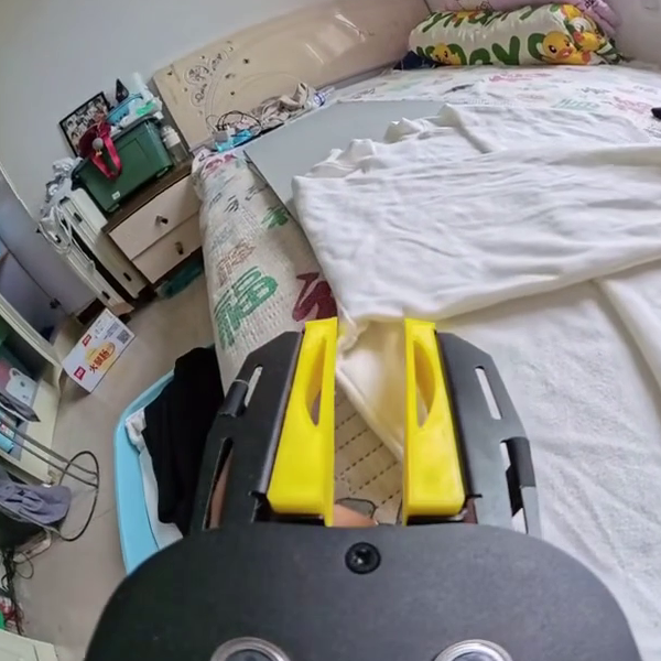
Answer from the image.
(1) Depth to the point at 202,127, please.
Solution: That's 1.95 m.
(2) nearer the camera? the point at 153,104 or the point at 184,122
Solution: Closer: the point at 153,104
(3) Estimate the camera's range to the point at 106,304.
Solution: I'd say 1.88 m.
(4) Could you check if the point at 132,152 is closer to the camera than 3 m? (yes/no)
Solution: Yes.
(5) the depth at the point at 198,291?
Solution: I'd say 1.88 m.
(6) Give an estimate of the distance between the point at 153,104 and the point at 132,152.
Solution: Roughly 0.36 m in a straight line.
